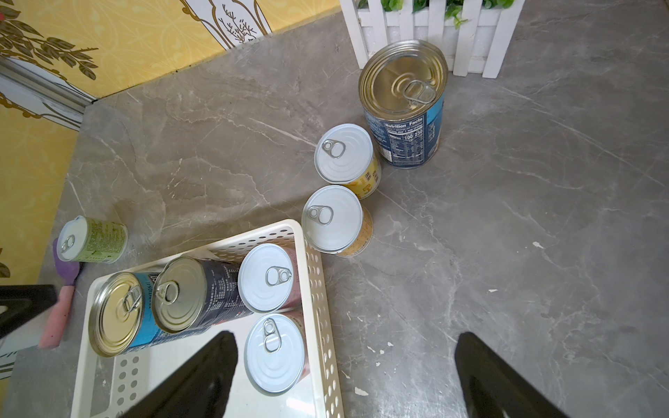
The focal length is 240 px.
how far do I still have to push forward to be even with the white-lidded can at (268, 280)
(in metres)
0.149m
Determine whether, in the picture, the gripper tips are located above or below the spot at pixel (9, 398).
Above
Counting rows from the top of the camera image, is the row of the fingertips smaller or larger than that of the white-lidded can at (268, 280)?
Larger
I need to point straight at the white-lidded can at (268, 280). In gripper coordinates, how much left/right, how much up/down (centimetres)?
8.6cm left and 10.5cm down
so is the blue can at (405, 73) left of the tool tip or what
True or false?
False
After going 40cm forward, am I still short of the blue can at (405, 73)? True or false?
False
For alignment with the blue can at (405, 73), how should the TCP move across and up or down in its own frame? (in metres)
0.064m right and 0.097m up
